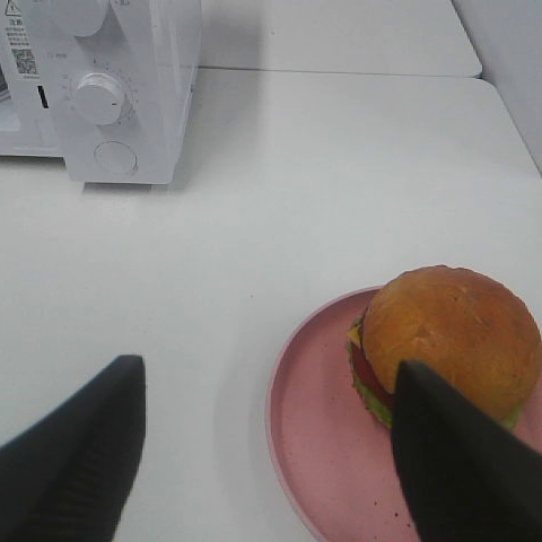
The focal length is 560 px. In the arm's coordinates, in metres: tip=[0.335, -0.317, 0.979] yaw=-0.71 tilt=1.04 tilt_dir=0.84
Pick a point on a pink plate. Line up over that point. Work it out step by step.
Pink plate: pixel (314, 446)
Going straight down, the gripper lands: below the image
Offset right in the image ≈ 0.038 m
Offset up in the image ≈ 0.071 m
Image right, in the arm's axes = (cos(yaw), sin(yaw)) = (cos(-0.71), sin(-0.71)) = (0.758, -0.652)
Image up, in the arm's axes = (-sin(yaw), cos(yaw)) = (0.652, 0.758)
Move = offset right × image right + offset up × image up = 0.038 × (0.758, -0.652) + 0.071 × (0.652, 0.758) = (0.075, 0.029) m
Goal = tip + move = (0.335, -0.317) + (0.075, 0.029) = (0.410, -0.288) m
Length of the move = √(0.075² + 0.029²) = 0.080 m
Lined up already (within 0.02 m)? 0.080 ≥ 0.02, so no
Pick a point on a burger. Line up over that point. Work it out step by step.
Burger: pixel (449, 340)
Going straight down, the gripper lands: below the image
Offset right in the image ≈ 0.099 m
Offset up in the image ≈ 0.095 m
Image right, in the arm's axes = (cos(yaw), sin(yaw)) = (cos(-0.71), sin(-0.71)) = (0.758, -0.652)
Image up, in the arm's axes = (-sin(yaw), cos(yaw)) = (0.652, 0.758)
Move = offset right × image right + offset up × image up = 0.099 × (0.758, -0.652) + 0.095 × (0.652, 0.758) = (0.137, 0.007) m
Goal = tip + move = (0.335, -0.317) + (0.137, 0.007) = (0.472, -0.310) m
Length of the move = √(0.137² + 0.007²) = 0.137 m
Lined up already (within 0.02 m)? 0.137 ≥ 0.02, so no
